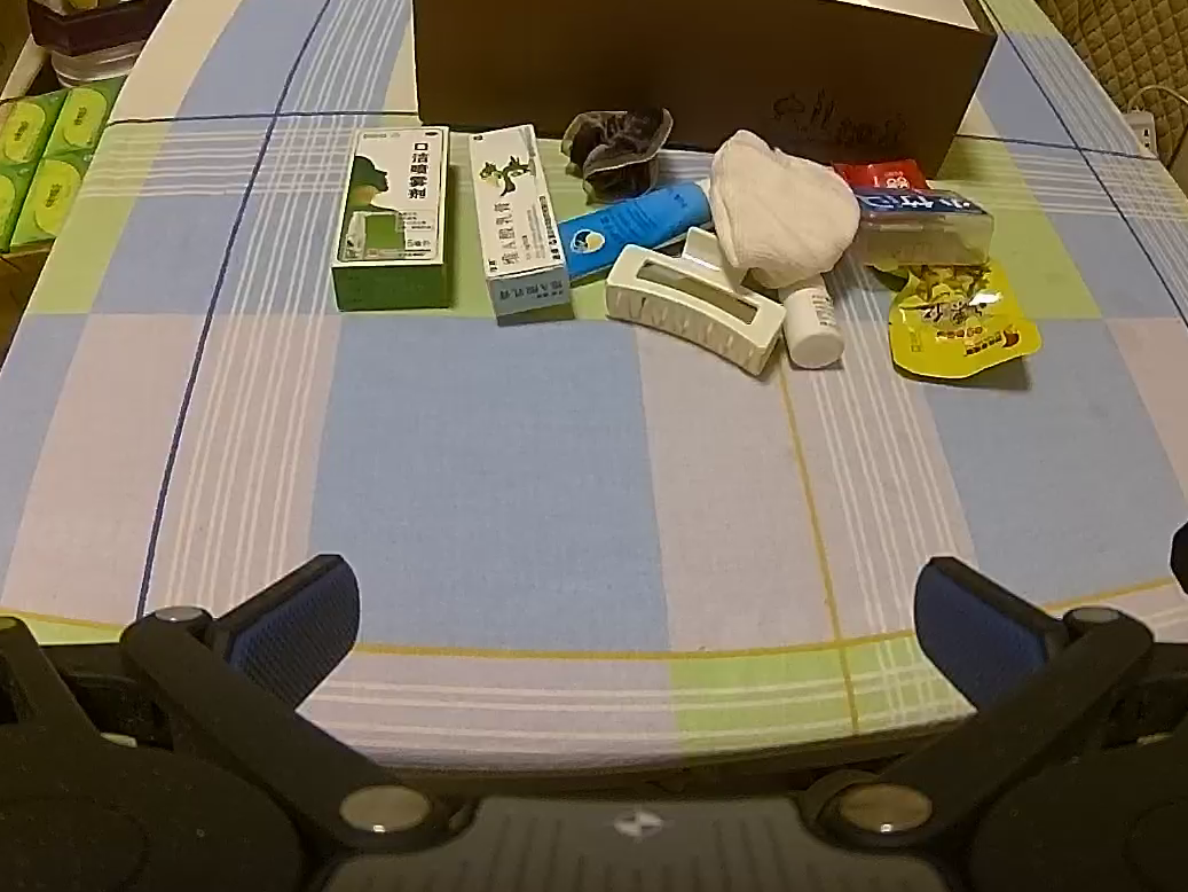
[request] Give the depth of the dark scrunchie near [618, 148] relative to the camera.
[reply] approximately 46.2 cm
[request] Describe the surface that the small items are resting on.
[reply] a table with a plaid cloth
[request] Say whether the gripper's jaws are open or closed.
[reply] open
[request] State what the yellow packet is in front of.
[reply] The yellow packet is in front of the clear plastic container with a blue label.
